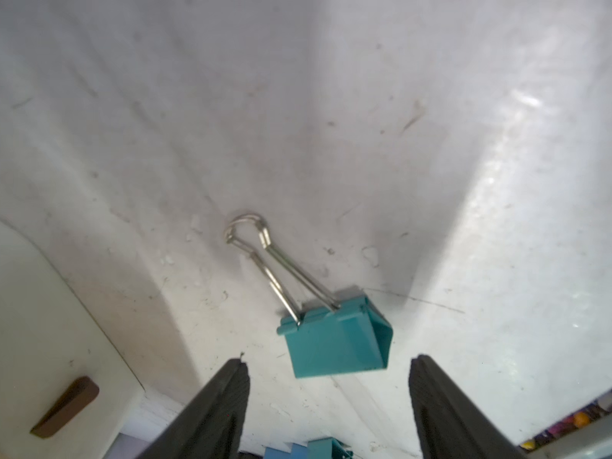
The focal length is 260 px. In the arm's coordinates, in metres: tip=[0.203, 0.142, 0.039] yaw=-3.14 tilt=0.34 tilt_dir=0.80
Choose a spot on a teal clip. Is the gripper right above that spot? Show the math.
Teal clip: at (335, 338)
Where the gripper would land: (339, 319)
Error right in the image ≈ 0.000 m
Error up in the image ≈ -0.009 m
Image right, in the arm's axes = (cos(yaw), sin(yaw)) = (cos(-3.14), sin(-3.14)) = (-1.000, -0.002)
Image up, in the arm's axes = (-sin(yaw), cos(yaw)) = (0.002, -1.000)
Move = error right * image right + error up * image up = 0.000 * (-1.000, -0.002) + (-0.009) * (0.002, -1.000) = (0.000, 0.009) m
Goal = tip + move = (0.203, 0.142) + (0.000, 0.009) = (0.203, 0.151) m
Distance to move = sqrt(0.000^2 + 0.009^2) = 0.009 m
Lined up (within 0.02 m)? 0.009 < 0.02, so yes
